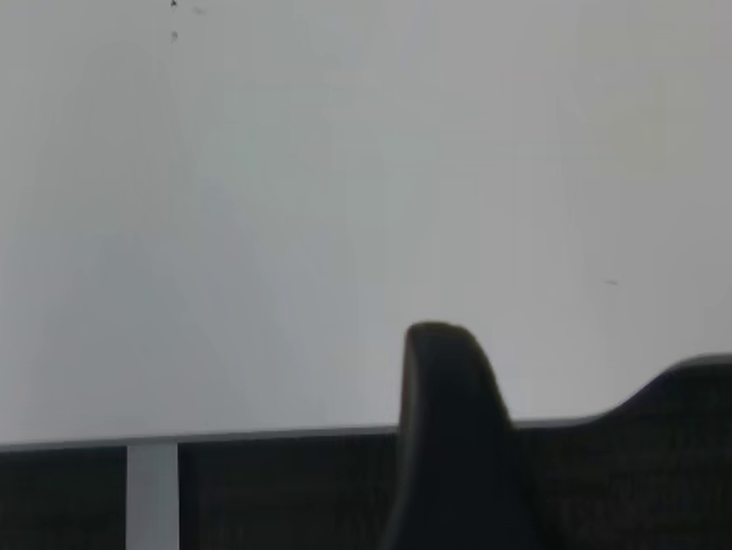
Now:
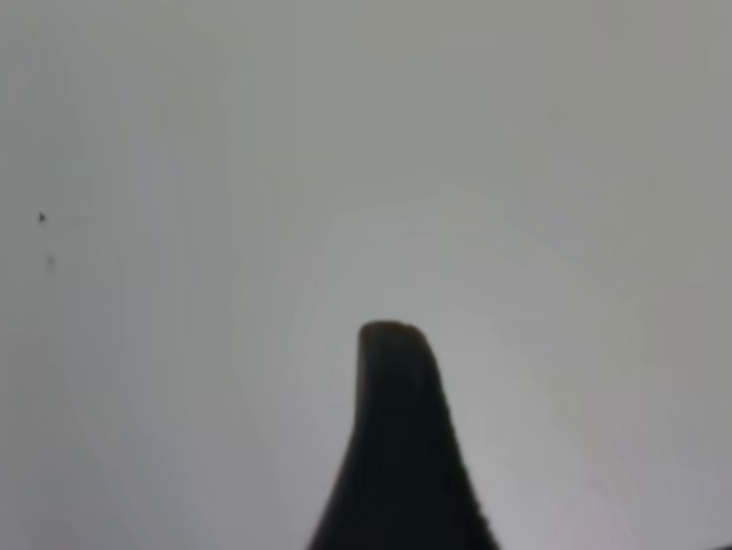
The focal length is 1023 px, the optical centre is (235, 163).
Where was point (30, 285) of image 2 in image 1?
[155, 50]
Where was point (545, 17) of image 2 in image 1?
out of view
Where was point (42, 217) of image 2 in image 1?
[175, 2]
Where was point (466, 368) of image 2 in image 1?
[515, 176]
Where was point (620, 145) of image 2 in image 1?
[687, 30]
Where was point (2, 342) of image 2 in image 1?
[123, 88]
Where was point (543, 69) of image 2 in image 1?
out of view
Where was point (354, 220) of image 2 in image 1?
[439, 49]
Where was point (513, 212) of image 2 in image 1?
[581, 65]
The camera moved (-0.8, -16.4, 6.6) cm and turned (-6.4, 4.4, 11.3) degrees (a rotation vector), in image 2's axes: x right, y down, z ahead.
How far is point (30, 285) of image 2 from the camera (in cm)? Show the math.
Same point in image 1: (155, 50)
Lens distortion: small
Without the rotation = (155, 50) rotated by (6.4, -4.4, -11.3) degrees = (41, -42)
Disparity in y = -42 − 285 = -327 px
Pixels from centre = -42 − 163 = -205 px
Depth = (focal length × move down − pixels from centre × move ahead) ÷ disparity = (1023 × (-16.4) − (-205) × 6.6) ÷ (-327) = (-16777.2 − (-1353)) ÷ (-327) = -15424.2 ÷ (-327) = 47.2 cm
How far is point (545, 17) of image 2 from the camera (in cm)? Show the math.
Same point in image 1: out of view, so can't triangulate
Depth ≈ 51.0 cm
